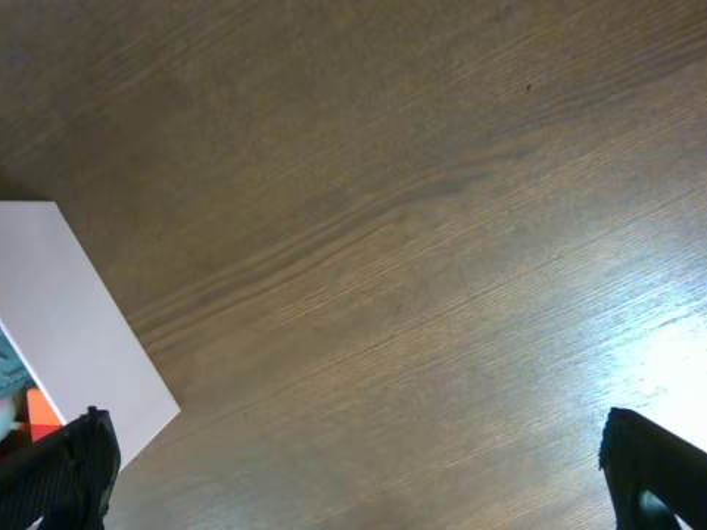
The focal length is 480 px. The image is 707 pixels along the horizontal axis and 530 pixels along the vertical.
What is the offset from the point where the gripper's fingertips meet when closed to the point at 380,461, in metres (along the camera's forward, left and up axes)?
(0.267, -0.022, -0.114)

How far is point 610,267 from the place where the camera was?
0.34 m

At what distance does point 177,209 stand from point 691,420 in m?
0.40

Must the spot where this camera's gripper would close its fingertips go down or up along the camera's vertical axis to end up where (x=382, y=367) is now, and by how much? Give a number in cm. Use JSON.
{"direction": "down", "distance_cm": 4.1}

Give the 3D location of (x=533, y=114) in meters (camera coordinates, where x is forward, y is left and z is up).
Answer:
(0.326, -0.123, 0.103)

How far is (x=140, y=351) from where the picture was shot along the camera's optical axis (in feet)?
1.18

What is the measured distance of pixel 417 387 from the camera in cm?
35.3

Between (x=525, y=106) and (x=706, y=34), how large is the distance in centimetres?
12.3

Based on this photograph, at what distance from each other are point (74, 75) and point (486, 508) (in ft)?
1.46

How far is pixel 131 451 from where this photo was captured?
298 mm

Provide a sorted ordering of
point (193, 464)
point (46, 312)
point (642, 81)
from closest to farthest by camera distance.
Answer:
point (46, 312), point (642, 81), point (193, 464)

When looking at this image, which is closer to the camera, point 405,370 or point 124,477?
point 405,370

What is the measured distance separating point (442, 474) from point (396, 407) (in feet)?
0.21

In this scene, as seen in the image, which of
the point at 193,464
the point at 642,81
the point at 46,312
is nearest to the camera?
the point at 46,312

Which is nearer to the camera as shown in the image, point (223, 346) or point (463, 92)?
point (463, 92)

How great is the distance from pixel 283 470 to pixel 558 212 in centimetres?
27.9

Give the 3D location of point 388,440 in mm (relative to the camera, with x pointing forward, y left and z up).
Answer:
(360, -26, -132)

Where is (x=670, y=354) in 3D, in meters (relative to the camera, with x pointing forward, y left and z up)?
(0.339, -0.225, -0.063)

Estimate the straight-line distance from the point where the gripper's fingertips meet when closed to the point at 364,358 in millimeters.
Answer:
261

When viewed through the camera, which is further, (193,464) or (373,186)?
(193,464)

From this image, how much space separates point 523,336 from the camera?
0.34 m

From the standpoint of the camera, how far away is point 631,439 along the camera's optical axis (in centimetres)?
8.5

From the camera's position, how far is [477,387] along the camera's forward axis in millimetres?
350

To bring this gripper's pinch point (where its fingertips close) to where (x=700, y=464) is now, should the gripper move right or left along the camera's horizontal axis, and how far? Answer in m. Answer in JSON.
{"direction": "right", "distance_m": 0.052}

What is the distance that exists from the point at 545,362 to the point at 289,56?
284mm

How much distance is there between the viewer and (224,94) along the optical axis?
13.31 inches

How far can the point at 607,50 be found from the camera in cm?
31.8
